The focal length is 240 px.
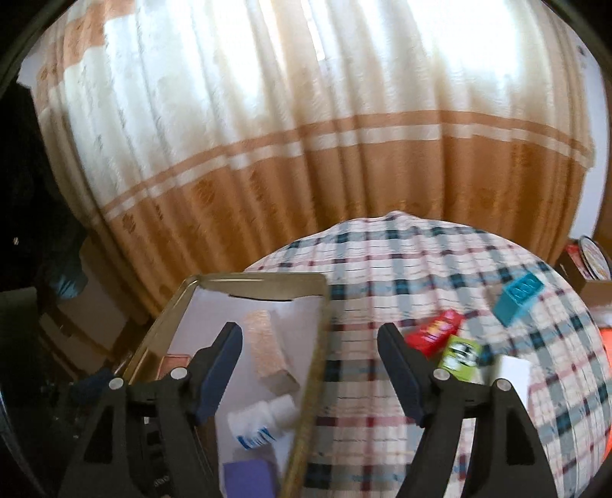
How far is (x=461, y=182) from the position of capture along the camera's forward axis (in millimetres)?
460

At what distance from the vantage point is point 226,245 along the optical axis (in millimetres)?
721

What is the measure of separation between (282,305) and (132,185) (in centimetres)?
77.4

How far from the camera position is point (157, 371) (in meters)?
0.22

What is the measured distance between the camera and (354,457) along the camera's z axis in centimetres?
14.1

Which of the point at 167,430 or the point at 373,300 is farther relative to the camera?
the point at 373,300

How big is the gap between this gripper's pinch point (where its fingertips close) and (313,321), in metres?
0.12

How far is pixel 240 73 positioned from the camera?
0.39m

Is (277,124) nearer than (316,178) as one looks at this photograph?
Yes

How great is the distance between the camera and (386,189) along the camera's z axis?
1.646ft

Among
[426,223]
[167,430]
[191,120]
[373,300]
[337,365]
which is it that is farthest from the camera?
[191,120]

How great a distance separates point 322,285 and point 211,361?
182mm

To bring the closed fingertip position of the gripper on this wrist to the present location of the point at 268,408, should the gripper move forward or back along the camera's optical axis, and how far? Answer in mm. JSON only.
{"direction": "forward", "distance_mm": 23}

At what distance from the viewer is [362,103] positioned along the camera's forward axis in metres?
0.40

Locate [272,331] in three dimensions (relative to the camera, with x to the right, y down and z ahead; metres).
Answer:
(-0.032, 0.060, 0.204)

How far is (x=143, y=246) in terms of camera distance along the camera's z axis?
0.76 metres

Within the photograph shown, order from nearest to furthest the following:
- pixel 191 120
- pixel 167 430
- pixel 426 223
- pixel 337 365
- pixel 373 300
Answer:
pixel 167 430 < pixel 337 365 < pixel 373 300 < pixel 426 223 < pixel 191 120

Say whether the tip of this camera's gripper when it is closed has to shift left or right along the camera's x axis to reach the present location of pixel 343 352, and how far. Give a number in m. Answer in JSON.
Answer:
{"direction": "right", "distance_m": 0.035}

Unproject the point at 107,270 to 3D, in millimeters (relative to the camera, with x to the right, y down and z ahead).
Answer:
(-1019, 33, 871)

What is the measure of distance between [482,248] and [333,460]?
0.33 meters

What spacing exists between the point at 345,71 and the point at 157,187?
61.5cm

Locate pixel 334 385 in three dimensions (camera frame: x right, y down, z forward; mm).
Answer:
(25, 116, 202)

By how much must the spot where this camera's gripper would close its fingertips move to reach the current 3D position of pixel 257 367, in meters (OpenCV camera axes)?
(-0.043, 0.048, 0.047)

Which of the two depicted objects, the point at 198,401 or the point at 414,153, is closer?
the point at 198,401

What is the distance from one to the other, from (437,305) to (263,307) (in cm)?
20.8

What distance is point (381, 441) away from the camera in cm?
14.8

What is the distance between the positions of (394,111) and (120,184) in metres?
0.89
